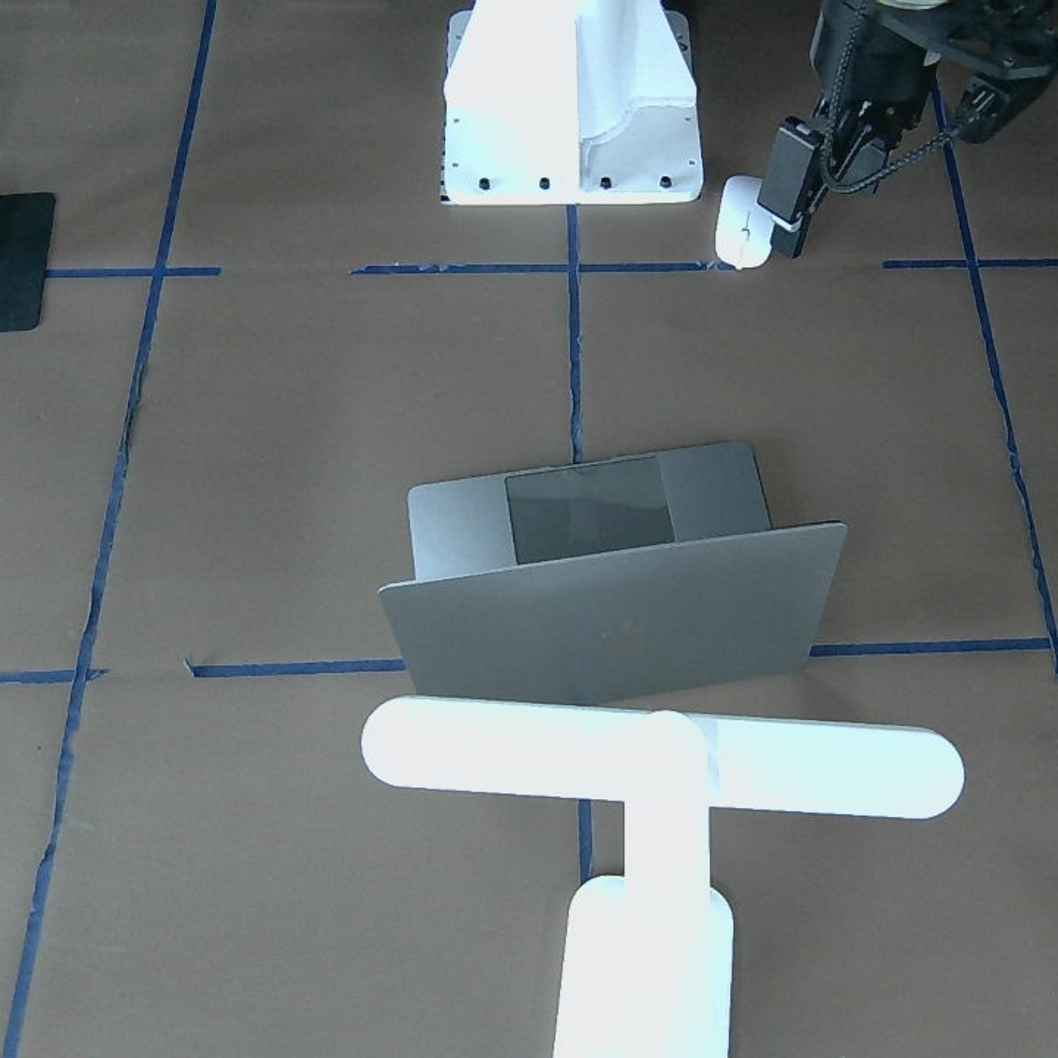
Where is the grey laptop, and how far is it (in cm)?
(647, 576), 66.5 cm
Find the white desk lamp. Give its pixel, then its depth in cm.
(647, 958), 42.2 cm
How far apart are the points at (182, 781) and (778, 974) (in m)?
0.475
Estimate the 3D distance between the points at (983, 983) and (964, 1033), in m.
0.039
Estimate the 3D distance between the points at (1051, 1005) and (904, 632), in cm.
29.6
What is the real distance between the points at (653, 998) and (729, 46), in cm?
102.7
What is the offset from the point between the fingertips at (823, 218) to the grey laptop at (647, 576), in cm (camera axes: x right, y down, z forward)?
-12.1, 24.5, -3.3
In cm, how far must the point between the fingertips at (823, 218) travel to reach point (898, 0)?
17.2
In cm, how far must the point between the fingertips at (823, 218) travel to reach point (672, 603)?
28.4
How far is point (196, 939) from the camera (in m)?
0.737
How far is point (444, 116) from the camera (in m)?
1.064
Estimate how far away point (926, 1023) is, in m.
0.735
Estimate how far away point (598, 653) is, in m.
0.736
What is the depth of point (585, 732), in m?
0.467
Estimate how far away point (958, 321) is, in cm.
99.5
